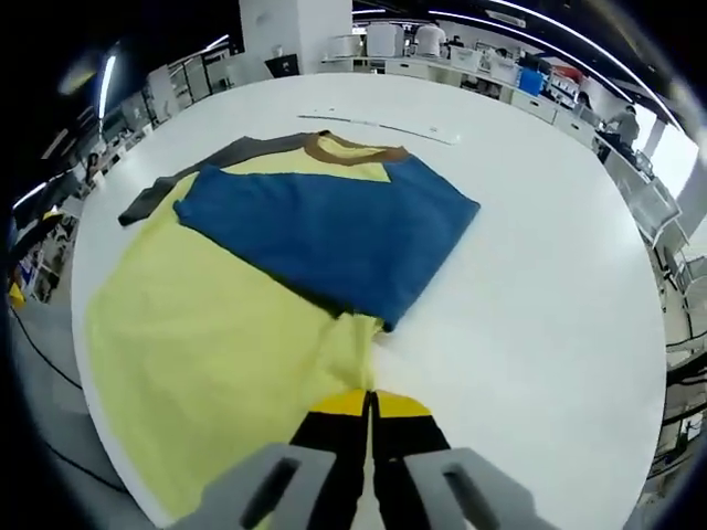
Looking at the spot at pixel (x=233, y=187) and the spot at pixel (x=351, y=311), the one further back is the spot at pixel (x=233, y=187).
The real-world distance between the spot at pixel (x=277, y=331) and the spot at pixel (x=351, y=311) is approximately 5.0 centimetres.
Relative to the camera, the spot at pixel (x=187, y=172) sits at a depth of 26.7 centimetres.
